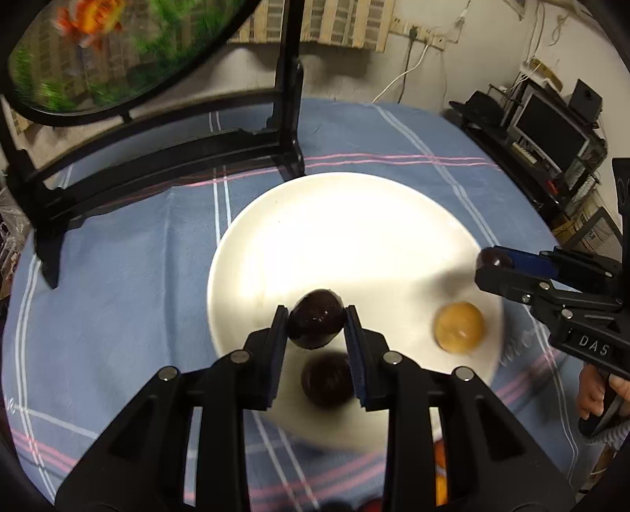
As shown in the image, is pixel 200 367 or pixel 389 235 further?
pixel 389 235

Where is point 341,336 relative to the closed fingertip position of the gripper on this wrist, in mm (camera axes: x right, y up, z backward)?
(20, -31, -44)

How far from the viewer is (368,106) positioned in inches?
16.00

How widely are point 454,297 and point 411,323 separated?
5.6cm

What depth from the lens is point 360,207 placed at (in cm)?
24.4

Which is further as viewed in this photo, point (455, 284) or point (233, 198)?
point (233, 198)

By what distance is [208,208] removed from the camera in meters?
0.242

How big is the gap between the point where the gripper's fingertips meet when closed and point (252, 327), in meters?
0.063

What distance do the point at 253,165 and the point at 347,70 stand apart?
0.778 m

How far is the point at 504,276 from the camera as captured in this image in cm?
11.3

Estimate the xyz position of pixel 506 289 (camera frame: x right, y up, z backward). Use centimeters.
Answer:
(11.5, -2.4, -10.9)

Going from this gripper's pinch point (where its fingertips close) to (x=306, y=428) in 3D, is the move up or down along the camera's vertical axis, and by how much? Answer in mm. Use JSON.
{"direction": "down", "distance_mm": 73}

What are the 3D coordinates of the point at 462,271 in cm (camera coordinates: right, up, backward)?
(15.0, -2.2, -21.2)

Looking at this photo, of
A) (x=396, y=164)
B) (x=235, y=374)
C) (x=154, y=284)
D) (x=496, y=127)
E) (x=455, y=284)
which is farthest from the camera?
(x=496, y=127)

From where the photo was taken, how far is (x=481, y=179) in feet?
1.061

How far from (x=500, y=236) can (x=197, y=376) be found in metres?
0.355

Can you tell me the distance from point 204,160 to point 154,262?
123 millimetres

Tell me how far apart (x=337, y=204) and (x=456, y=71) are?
1.204 meters

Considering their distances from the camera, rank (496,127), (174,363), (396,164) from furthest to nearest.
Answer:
(496,127) → (396,164) → (174,363)

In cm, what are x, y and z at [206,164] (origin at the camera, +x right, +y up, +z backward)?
(-12.2, 9.6, -24.0)

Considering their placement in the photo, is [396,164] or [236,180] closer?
[236,180]

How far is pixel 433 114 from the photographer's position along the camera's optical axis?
459 millimetres

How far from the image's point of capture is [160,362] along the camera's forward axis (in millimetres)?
145

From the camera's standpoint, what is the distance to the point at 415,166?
30.8cm

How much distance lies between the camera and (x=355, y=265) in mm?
215

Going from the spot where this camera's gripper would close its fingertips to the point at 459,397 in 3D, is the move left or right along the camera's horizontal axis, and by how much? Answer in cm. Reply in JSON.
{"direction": "right", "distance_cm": 4.3}

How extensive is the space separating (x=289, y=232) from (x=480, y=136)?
44.72 inches
